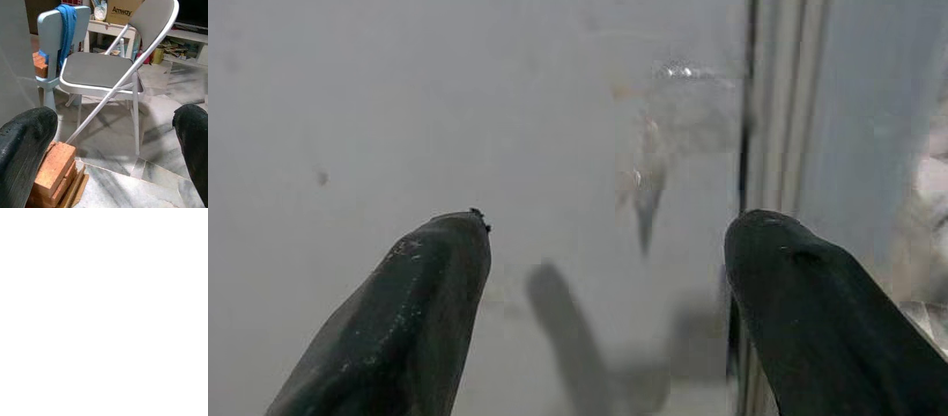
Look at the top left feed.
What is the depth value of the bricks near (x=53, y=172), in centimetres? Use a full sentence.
The bricks near (x=53, y=172) is at a depth of 69.4 cm.
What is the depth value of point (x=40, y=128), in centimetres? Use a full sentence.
Point (x=40, y=128) is at a depth of 8.4 cm.
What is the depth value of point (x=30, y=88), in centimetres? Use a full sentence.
Point (x=30, y=88) is at a depth of 55.6 cm.
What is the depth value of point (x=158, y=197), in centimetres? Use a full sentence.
Point (x=158, y=197) is at a depth of 85.6 cm.
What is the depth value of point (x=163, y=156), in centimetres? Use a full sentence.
Point (x=163, y=156) is at a depth of 103.7 cm.
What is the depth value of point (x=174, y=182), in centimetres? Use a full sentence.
Point (x=174, y=182) is at a depth of 92.1 cm.
